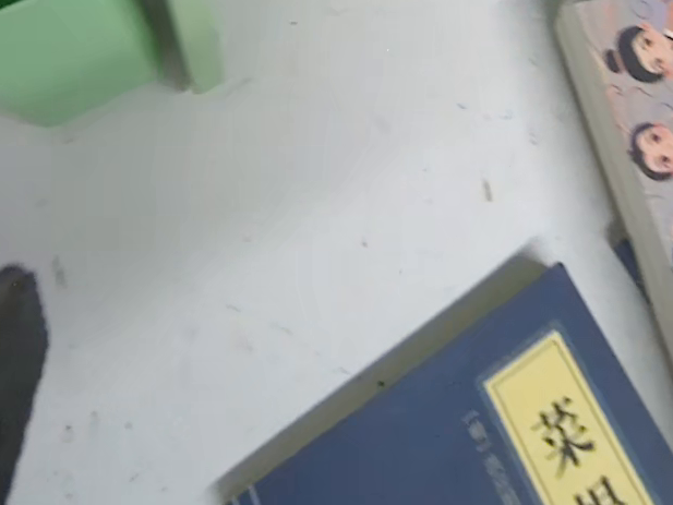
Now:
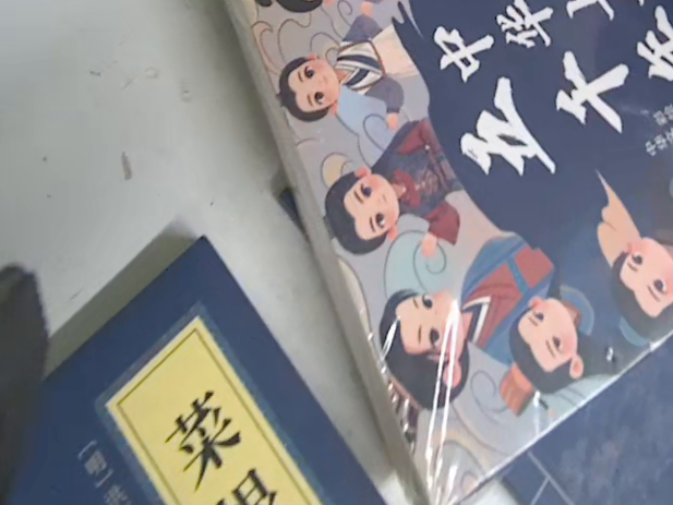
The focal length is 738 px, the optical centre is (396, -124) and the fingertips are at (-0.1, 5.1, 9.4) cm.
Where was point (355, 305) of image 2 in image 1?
out of view
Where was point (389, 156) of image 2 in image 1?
out of view
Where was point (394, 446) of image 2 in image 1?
out of view
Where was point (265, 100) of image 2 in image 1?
[609, 155]
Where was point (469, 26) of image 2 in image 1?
out of view
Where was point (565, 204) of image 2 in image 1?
out of view
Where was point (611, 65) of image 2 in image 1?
out of view
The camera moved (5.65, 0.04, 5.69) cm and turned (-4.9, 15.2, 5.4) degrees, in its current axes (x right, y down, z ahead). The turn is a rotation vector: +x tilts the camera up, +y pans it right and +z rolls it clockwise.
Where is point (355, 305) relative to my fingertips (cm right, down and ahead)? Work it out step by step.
Match in image 1: out of view, so can't triangulate
Depth: about 21.4 cm
Right of the camera: about -1.2 cm
Down from the camera: about 11.7 cm
Offset = (right, down, depth) - fingertips = (-1.2, 11.7, 21.4) - (-0.1, 5.1, 9.4) = (-1.1, 6.6, 12.0) cm
Would the fingertips close on that exact spot? no
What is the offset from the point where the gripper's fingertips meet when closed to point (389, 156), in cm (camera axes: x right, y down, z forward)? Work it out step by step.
Match in image 1: out of view, so can't triangulate
Depth: about 23.6 cm
Right of the camera: about -0.2 cm
Down from the camera: about 8.4 cm
Offset = (right, down, depth) - fingertips = (-0.2, 8.4, 23.6) - (-0.1, 5.1, 9.4) = (-0.1, 3.3, 14.2) cm
Would the fingertips close on that exact spot? no
